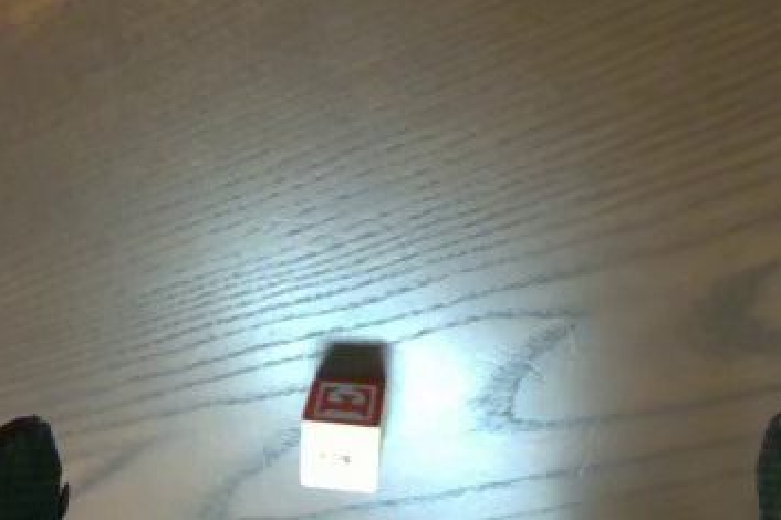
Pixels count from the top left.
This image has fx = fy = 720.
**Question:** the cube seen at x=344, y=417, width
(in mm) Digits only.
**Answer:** 30

